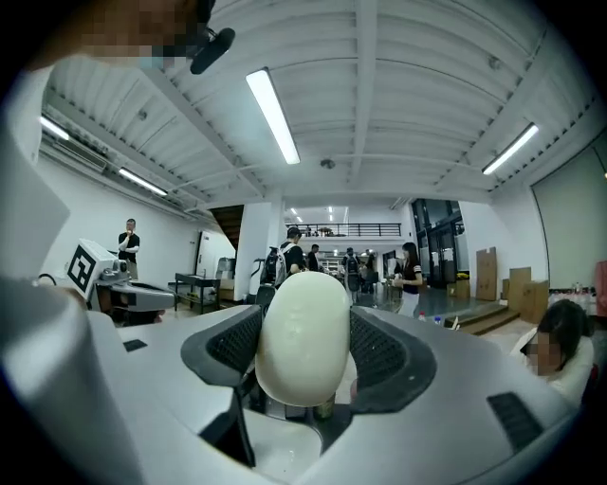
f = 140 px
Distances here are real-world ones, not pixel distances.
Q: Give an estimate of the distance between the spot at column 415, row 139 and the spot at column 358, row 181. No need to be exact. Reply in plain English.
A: The spot at column 358, row 181 lies at a distance from the spot at column 415, row 139 of about 1.2 m.
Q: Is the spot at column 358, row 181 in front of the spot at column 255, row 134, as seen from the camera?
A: no
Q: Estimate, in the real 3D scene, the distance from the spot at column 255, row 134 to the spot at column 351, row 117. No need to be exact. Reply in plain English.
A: From the spot at column 255, row 134 to the spot at column 351, row 117 it is 1.2 m.
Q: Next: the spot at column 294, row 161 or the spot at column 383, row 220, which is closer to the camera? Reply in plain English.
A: Of the spot at column 294, row 161 and the spot at column 383, row 220, nearest the camera position is the spot at column 294, row 161.
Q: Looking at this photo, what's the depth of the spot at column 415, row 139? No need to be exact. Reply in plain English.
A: The estimated depth of the spot at column 415, row 139 from the camera is 1.4 m.
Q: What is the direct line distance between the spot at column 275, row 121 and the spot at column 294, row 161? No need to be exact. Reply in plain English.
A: The straight-line distance between the spot at column 275, row 121 and the spot at column 294, row 161 is 0.6 m.
